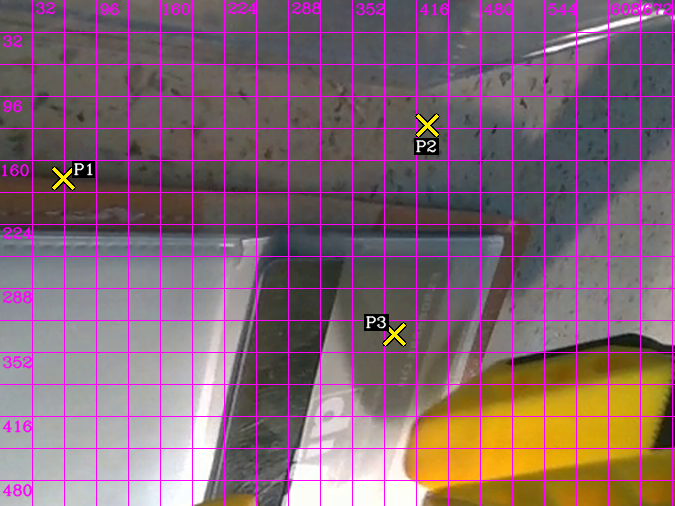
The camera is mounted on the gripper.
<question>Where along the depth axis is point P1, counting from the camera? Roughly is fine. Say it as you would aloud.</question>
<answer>nine centimetres</answer>
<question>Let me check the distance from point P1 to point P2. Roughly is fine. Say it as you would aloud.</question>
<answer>eight centimetres</answer>
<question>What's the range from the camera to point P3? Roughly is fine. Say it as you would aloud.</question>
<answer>fifteen centimetres</answer>
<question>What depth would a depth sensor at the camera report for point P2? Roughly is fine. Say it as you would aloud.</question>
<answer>fourteen centimetres</answer>
